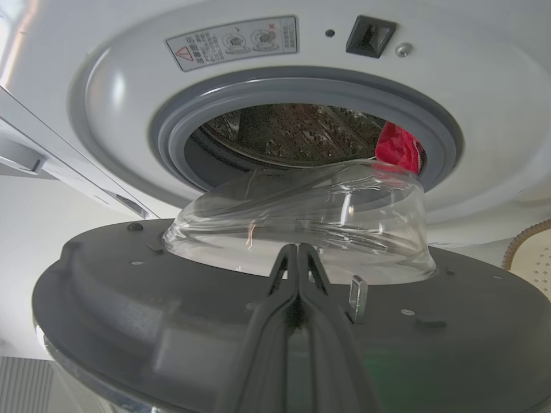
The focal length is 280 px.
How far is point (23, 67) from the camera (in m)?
0.176
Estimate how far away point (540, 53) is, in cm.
15.2
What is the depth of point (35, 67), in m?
0.176
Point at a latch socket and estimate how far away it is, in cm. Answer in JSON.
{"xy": [372, 35], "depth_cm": 15.8}
